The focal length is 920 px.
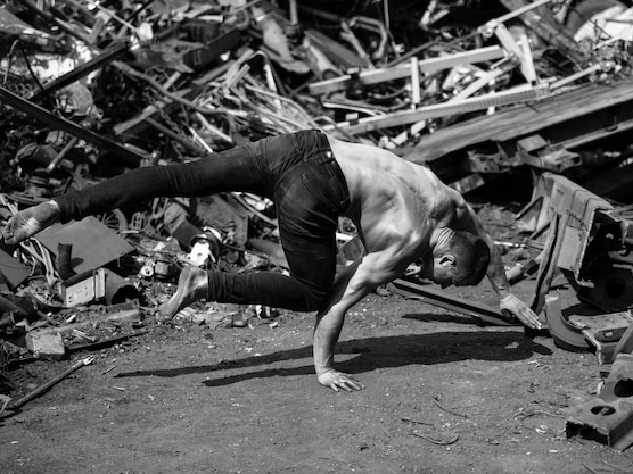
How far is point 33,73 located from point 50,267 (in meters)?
2.34

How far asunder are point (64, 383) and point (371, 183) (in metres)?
2.39

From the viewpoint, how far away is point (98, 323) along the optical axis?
705cm

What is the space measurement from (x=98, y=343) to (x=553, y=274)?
3438 millimetres

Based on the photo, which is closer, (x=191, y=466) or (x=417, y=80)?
(x=191, y=466)

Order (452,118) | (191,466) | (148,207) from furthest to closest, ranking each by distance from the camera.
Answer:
(452,118) → (148,207) → (191,466)

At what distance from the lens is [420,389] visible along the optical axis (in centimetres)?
582

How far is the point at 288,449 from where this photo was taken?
5.03 meters

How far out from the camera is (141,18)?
37.1 ft

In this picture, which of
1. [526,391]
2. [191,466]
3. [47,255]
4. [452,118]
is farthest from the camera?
[452,118]

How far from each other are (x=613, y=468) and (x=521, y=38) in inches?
307

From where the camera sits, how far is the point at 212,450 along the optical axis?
4.99 metres

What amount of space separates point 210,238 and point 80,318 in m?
1.61

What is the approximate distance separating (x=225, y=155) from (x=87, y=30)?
18.7 ft

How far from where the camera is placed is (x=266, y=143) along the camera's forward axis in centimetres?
567

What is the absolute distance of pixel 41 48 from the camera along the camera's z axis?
9.67 metres

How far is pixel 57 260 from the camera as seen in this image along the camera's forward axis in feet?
24.9

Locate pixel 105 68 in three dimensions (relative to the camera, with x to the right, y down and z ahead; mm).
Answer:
(-2232, -1781, 9727)

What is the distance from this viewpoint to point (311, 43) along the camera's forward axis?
11.8 metres

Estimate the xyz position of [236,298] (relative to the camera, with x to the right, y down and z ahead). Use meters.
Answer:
(-0.50, 0.39, 5.77)

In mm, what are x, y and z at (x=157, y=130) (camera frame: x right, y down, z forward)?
(-1701, -1147, 9858)

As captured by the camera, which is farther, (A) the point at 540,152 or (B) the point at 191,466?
(A) the point at 540,152

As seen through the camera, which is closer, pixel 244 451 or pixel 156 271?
pixel 244 451
